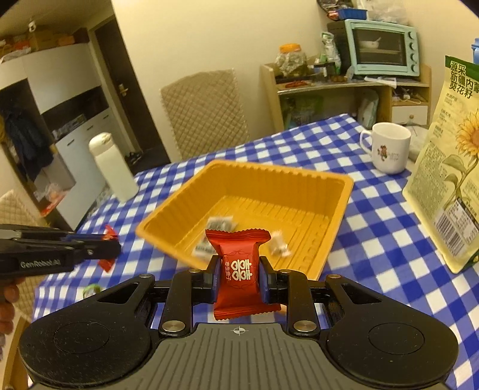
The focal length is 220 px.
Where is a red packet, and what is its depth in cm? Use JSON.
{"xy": [238, 298], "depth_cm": 13.2}
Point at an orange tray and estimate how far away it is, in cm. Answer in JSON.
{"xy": [303, 203], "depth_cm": 35.4}
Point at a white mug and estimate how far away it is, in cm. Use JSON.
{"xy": [391, 138], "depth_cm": 32.2}
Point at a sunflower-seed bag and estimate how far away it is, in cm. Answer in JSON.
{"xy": [431, 193], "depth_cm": 24.7}
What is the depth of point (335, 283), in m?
0.08
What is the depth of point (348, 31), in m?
0.71
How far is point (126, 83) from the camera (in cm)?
248.6
